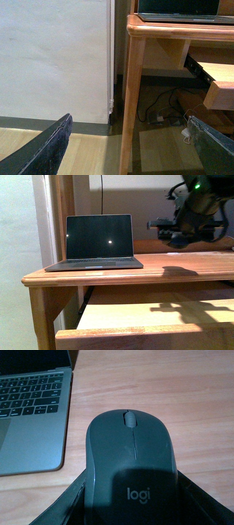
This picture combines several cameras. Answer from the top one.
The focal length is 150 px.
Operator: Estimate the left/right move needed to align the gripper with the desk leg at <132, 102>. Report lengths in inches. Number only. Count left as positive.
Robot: -1.6
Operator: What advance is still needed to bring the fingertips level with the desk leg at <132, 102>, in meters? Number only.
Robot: 0.301
